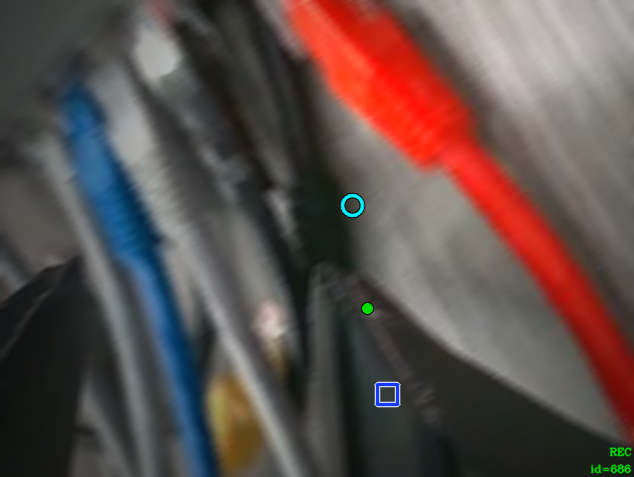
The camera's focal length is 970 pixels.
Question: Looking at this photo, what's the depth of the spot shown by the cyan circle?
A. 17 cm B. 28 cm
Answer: A. 17 cm

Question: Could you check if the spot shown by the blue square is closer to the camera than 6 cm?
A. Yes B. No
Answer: B. No

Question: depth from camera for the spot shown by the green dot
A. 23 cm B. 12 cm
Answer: B. 12 cm

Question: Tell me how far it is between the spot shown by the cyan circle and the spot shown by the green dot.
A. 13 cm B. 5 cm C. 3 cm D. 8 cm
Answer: B. 5 cm

